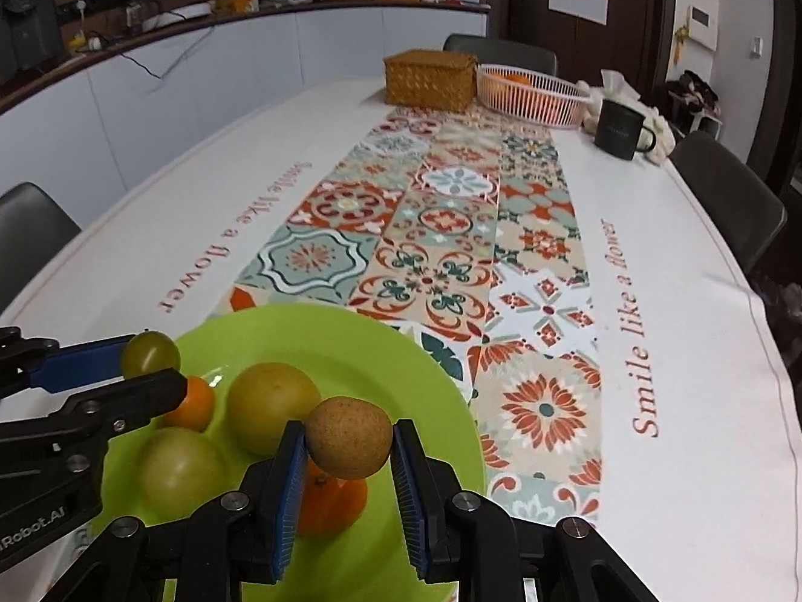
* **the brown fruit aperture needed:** 2.5 centimetres
